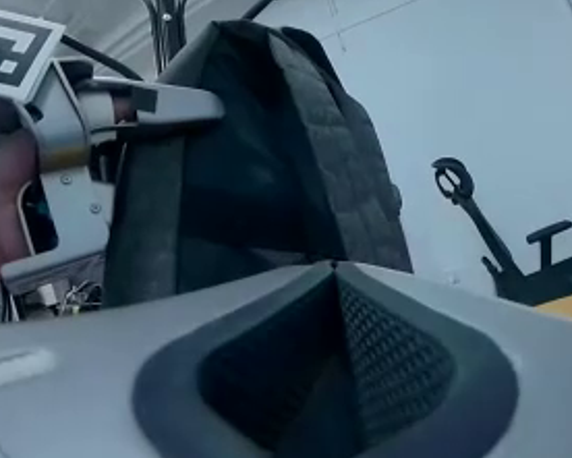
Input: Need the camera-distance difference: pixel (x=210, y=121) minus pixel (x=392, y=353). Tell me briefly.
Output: by 13.2cm
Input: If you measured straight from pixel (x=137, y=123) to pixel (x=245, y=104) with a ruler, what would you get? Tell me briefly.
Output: Best guess: 9.7cm.
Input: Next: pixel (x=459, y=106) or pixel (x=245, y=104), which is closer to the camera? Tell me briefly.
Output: Pixel (x=245, y=104) is in front.
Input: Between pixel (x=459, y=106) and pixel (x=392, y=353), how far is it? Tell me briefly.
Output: roughly 179.0cm
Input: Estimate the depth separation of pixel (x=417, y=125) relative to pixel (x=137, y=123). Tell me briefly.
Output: That's about 144.3cm.
